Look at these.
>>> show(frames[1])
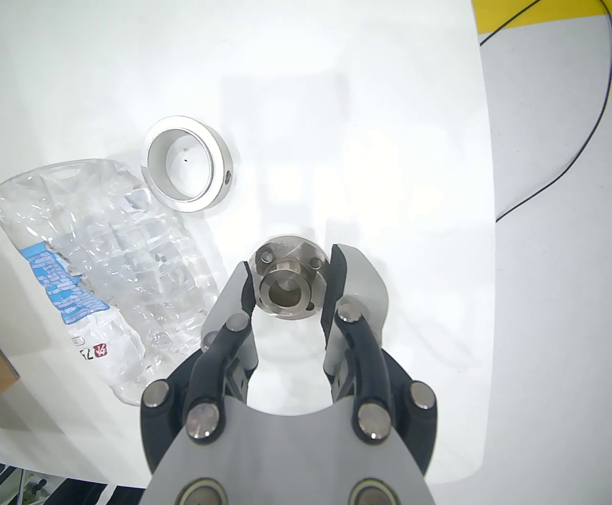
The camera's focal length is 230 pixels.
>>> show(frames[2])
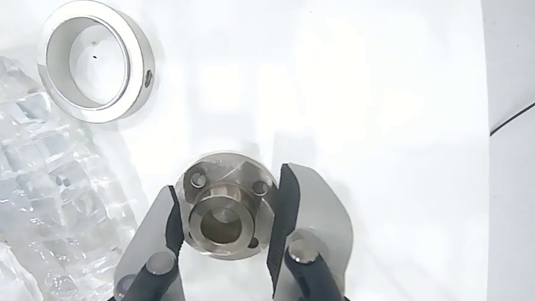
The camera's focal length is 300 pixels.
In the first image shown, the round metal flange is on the left.
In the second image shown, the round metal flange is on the left.
